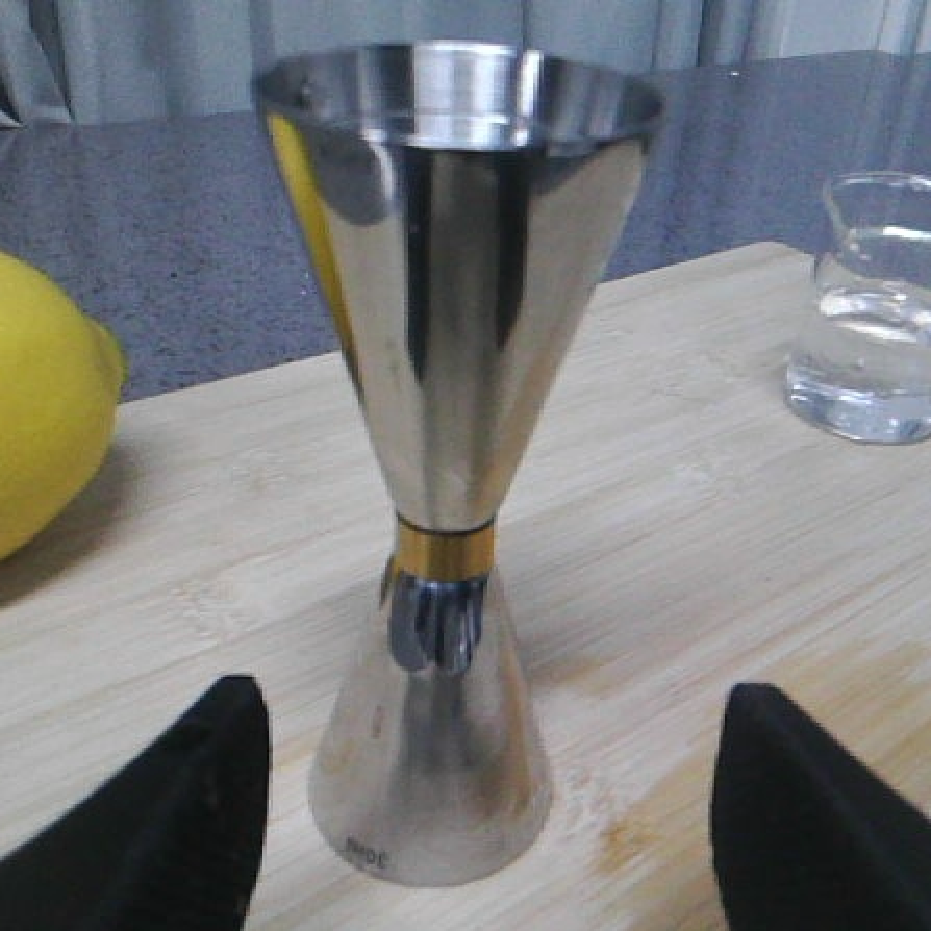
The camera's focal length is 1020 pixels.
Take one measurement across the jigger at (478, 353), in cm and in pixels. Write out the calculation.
Real size ≈ 12.1 cm
Edge pixels: (455, 43), (516, 859)
Apparent size = √((516 − 455)² + (859 − 43)²) = 818 px
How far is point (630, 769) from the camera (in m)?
0.181
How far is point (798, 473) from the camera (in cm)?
26.7
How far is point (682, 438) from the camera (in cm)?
27.9
